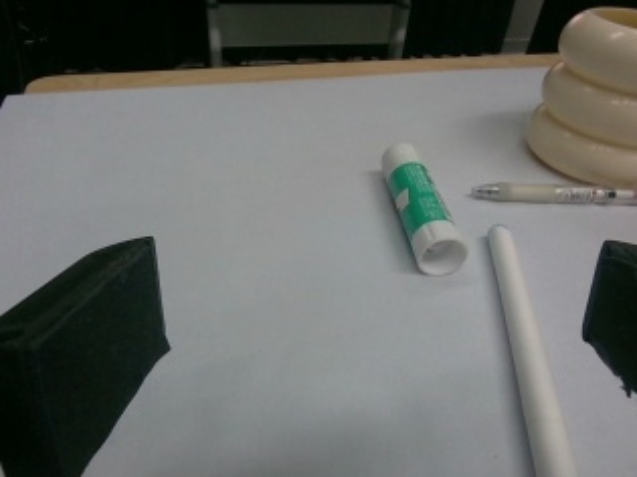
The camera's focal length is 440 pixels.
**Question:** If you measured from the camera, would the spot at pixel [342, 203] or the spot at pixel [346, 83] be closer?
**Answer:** spot at pixel [342, 203]

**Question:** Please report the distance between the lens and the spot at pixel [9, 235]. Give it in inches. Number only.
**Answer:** 8.7

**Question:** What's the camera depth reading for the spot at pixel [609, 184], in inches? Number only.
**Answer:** 11.5

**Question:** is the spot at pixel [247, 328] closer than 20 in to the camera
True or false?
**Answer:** True.

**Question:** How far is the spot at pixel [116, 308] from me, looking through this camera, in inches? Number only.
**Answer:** 2.9

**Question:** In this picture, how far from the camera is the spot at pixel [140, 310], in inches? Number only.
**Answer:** 3.2

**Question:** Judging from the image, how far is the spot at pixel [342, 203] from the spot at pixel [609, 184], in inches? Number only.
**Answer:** 7.4

